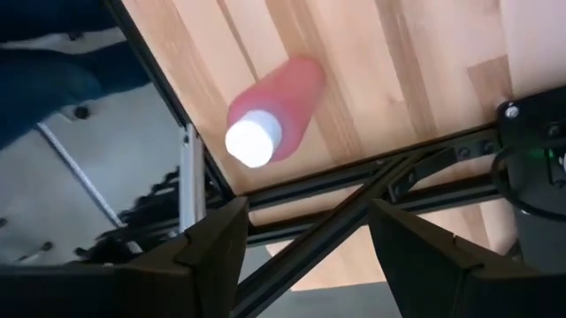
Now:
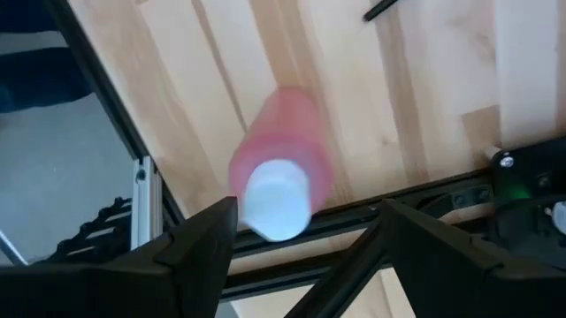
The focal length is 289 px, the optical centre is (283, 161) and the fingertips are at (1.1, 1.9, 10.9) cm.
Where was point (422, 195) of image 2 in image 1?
[426, 150]
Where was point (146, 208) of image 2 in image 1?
[190, 166]
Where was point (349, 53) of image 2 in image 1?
[349, 18]
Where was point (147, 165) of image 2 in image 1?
[190, 131]
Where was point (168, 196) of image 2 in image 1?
[208, 156]
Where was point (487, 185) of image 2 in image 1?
[493, 136]
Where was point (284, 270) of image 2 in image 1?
[297, 222]
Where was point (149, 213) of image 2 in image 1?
[192, 168]
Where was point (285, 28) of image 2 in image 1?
[290, 3]
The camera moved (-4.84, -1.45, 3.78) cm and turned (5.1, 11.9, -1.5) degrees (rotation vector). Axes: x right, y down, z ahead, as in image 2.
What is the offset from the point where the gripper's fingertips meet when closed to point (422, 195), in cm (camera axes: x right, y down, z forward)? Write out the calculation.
Match in image 1: (426, 150)
Lens distortion: small
Without the rotation = (426, 150) rotated by (-5.1, -11.9, 1.5) degrees = (357, 178)
Parallax in x = 357 - 422 = -65 px
Pixels from centre = 357 - 283 = 74 px
Depth = (focal length * move right - pixels from centre * move ahead) / parallax = (289 * (-4.84) - 74 * 3.78) / (-65) = (-1398.76 - 279.72) / (-65) = -1678.48 / (-65) = 25.8 cm
Right of the camera = (x - centre x) * depth / focal length = (422 - 283) * 25.8 / 289 = 12.4 cm
Down from the camera = (y - centre y) * depth / focal length = (195 - 161) * 25.8 / 289 = 3.0 cm
Offset = (right, down, depth) - fingertips = (12.4, 3.0, 25.8) - (1.1, 1.9, 10.9) = (11.3, 1.1, 14.9) cm
Between the fingers? no
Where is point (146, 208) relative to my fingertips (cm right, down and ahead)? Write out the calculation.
Match in image 1: (190, 166)
Lens distortion: small
Without the rotation = (190, 166) rotated by (-5.1, -11.9, 1.5) degrees = (117, 190)
Parallax in x = 117 - 146 = -29 px
Pixels from centre = 117 - 283 = -166 px
Depth = (focal length * move right - pixels from centre * move ahead) / parallax = (289 * (-4.84) - (-166) * 3.78) / (-29) = (-1398.76 - (-627.48)) / (-29) = -771.28 / (-29) = 26.6 cm
Right of the camera = (x - centre x) * depth / focal length = (146 - 283) * 26.6 / 289 = -12.6 cm
Down from the camera = (y - centre y) * depth / focal length = (208 - 161) * 26.6 / 289 = 4.3 cm
Offset = (right, down, depth) - fingertips = (-12.6, 4.3, 26.6) - (1.1, 1.9, 10.9) = (-13.7, 2.4, 15.7) cm
Between the fingers? no
